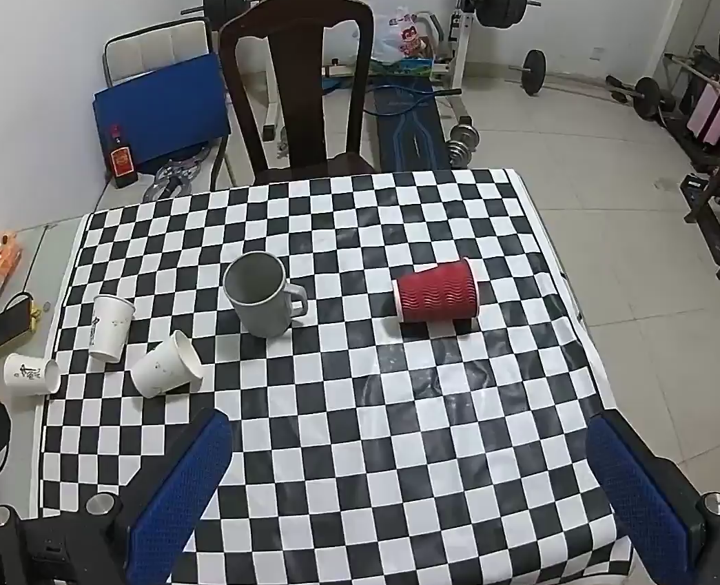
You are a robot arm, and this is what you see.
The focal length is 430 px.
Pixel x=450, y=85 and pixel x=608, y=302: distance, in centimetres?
It's about 152.3 centimetres.
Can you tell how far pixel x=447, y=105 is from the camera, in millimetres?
Roughly 2277 millimetres from the viewpoint.
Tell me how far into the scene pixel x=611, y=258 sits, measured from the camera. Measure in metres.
1.702 metres, roughly.
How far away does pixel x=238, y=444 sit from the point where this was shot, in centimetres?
Depth: 55.8 centimetres.
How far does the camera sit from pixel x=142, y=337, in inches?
Somewhere near 25.7 inches.
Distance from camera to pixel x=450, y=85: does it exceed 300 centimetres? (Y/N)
N
